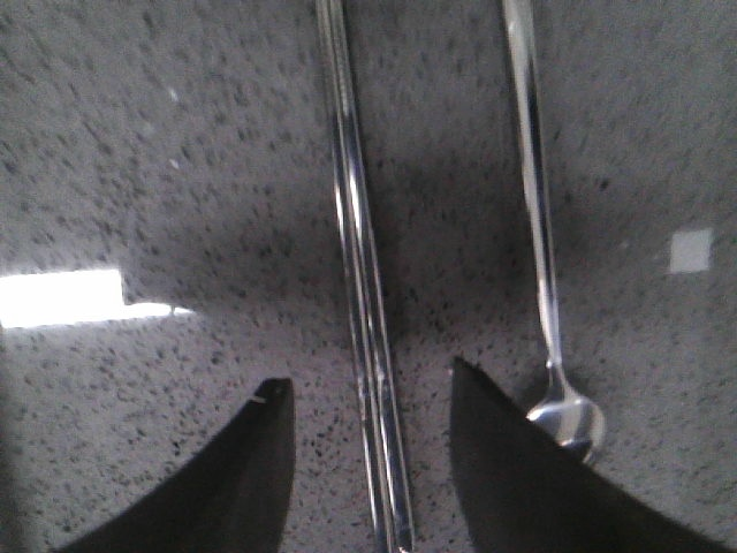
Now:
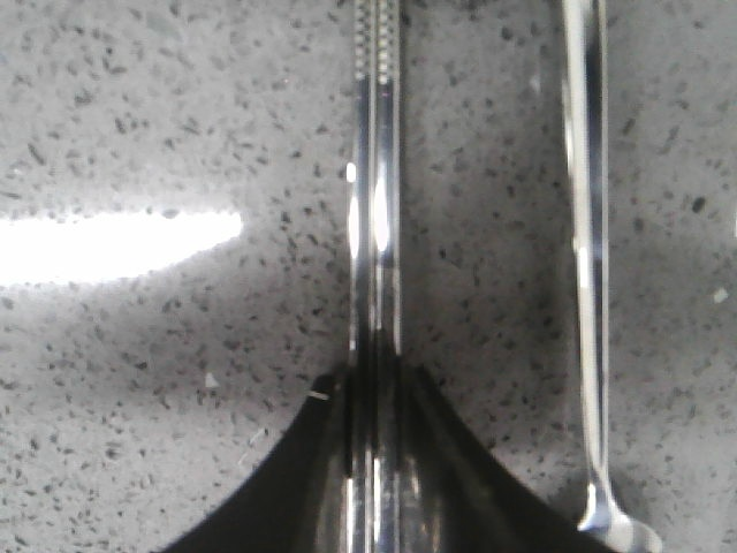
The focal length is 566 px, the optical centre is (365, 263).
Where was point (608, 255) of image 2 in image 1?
[550, 218]
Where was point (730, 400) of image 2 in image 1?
[640, 317]
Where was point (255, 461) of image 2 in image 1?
[316, 366]
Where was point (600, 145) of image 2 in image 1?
[541, 143]
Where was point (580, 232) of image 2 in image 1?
[530, 203]
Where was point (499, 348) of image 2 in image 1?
[482, 282]
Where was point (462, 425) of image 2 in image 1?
on the gripper
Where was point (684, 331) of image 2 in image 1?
[603, 270]
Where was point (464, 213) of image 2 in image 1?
[458, 187]
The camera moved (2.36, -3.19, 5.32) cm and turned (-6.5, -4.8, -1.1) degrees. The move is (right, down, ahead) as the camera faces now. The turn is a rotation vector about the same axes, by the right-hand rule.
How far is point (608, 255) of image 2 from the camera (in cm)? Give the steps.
Same point in image 1: (550, 218)
Lens distortion: small
Without the rotation = (550, 218) rotated by (6.5, 4.8, 1.1) degrees = (609, 154)
Disparity in y = 154 - 255 = -101 px
Pixels from centre = 154 - 263 = -109 px
Depth = (focal length · move down - pixels from centre · move ahead) / disparity = (566 · (-3.19) - (-109) · 5.32) / (-101) = (-1805.54 - (-579.88)) / (-101) = -1225.66 / (-101) = 12.1 cm
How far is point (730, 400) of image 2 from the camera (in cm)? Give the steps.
Same point in image 1: (640, 317)
Lens distortion: small
Without the rotation = (640, 317) rotated by (6.5, 4.8, 1.1) degrees = (699, 260)
Disparity in y = 260 - 400 = -140 px
Pixels from centre = 260 - 263 = -3 px
Depth = (focal length · move down - pixels from centre · move ahead) / disparity = (566 · (-3.19) - (-3) · 5.32) / (-140) = (-1805.54 - (-15.96)) / (-140) = -1789.58 / (-140) = 12.8 cm
